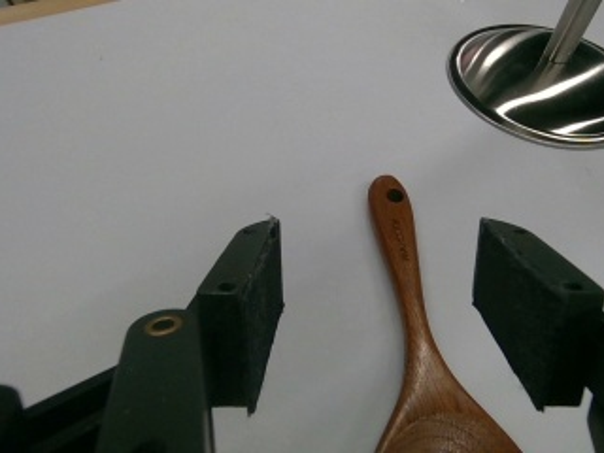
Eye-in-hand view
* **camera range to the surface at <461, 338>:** 18.7 cm
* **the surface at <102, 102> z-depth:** 29.1 cm
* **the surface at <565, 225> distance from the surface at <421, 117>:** 11.4 cm
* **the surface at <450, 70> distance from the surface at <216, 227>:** 21.1 cm
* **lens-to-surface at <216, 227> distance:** 22.8 cm
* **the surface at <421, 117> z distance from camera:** 27.4 cm
